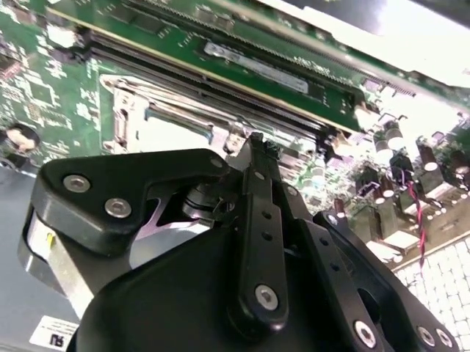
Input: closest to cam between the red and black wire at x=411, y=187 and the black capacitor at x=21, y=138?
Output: red and black wire
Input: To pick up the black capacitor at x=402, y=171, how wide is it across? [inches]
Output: 0.4
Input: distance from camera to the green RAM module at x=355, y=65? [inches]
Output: 2.6
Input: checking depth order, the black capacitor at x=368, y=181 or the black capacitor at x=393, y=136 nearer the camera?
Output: black capacitor at x=393, y=136
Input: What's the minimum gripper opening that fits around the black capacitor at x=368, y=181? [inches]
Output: 0.6
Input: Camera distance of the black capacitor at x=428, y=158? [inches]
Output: 6.1
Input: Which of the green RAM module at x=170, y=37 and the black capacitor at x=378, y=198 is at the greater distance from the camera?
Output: black capacitor
